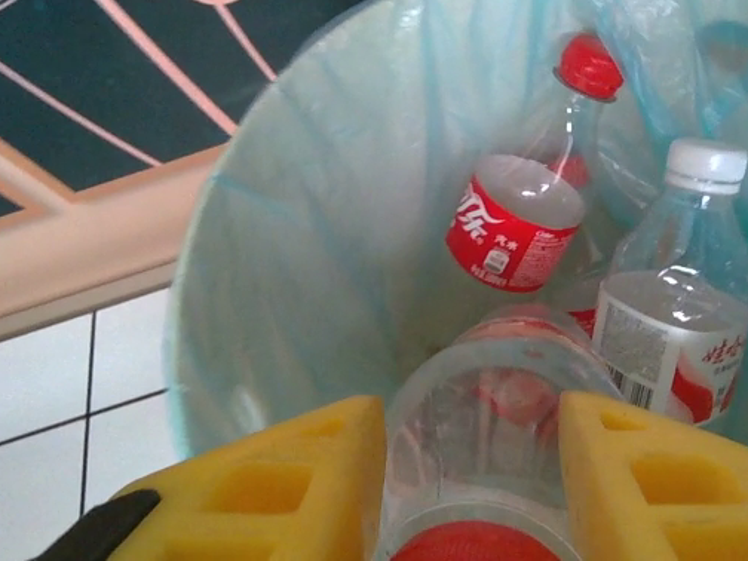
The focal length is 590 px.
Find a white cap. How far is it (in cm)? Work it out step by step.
Position in the image: (701, 166)
Edges: (669, 160), (743, 172)
Size in the image = √((743 − 669)² + (172 − 160)²) = 75 px
Real size ≈ 2.6 cm
Depth = focal length × real size / size in the image = 590 × 2.6 / 75 = 20.5 cm
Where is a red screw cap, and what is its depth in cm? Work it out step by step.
Position in the image: (589, 70)
Edges: (562, 51), (622, 81)
Size in the image = √((622 − 562)² + (81 − 51)²) = 67 px
Real size ≈ 2.9 cm
Depth = focal length × real size / size in the image = 590 × 2.9 / 67 = 25.5 cm
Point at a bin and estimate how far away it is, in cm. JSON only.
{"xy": [315, 248], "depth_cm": 26.6}
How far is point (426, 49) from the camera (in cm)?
25.6
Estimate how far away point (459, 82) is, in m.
0.274
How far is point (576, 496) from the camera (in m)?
0.074
